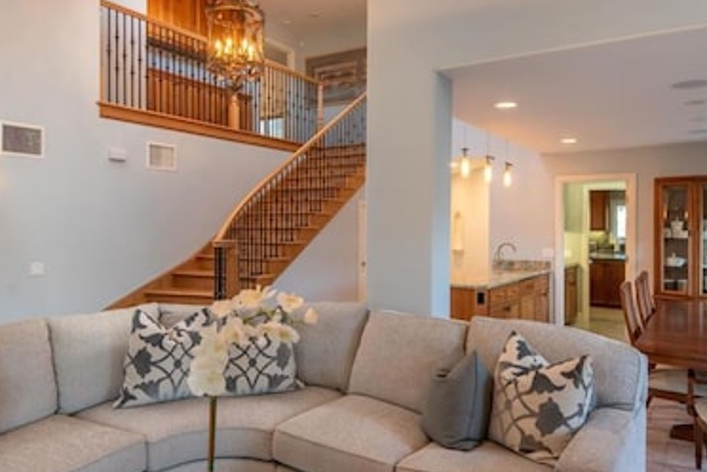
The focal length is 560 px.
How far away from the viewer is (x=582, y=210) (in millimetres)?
8458

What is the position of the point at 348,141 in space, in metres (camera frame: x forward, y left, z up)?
(7.91, 0.06, 1.35)

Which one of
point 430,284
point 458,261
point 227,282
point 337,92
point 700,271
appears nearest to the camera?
point 430,284

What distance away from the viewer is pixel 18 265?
185 inches

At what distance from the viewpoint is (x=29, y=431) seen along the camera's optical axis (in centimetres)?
254

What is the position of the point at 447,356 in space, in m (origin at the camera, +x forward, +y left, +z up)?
(2.89, -0.48, -0.61)

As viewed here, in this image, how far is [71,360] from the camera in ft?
9.36

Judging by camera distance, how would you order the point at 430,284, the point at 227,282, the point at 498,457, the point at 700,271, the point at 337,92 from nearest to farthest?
the point at 498,457, the point at 430,284, the point at 227,282, the point at 700,271, the point at 337,92

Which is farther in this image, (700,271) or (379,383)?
(700,271)

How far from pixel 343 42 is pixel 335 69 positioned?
47 cm

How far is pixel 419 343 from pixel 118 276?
12.3 feet

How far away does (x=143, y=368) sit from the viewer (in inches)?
114

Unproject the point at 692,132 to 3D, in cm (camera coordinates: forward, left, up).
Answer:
(531, -324, 100)

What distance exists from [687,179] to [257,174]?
5.00 metres

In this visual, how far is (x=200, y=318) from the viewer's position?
314 cm

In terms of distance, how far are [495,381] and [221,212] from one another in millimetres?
4876

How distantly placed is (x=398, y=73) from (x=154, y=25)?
159 inches

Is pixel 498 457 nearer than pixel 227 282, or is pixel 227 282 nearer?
pixel 498 457

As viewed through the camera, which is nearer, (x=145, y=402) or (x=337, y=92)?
(x=145, y=402)

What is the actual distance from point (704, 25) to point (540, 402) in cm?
184

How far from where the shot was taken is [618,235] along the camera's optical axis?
9.92 m

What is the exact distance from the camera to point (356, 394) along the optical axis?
10.1ft

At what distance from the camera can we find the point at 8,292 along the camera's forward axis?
4.64m
